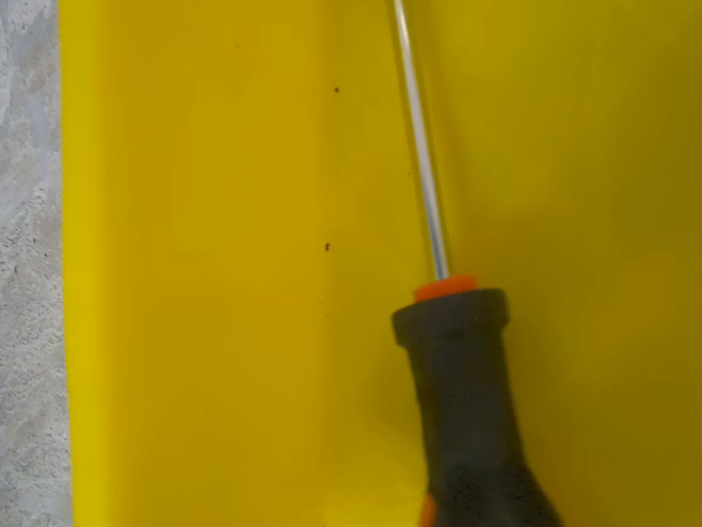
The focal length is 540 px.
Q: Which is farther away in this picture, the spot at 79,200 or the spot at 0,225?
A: the spot at 0,225
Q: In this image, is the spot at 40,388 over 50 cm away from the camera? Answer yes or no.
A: no
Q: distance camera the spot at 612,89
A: approx. 11.2 cm
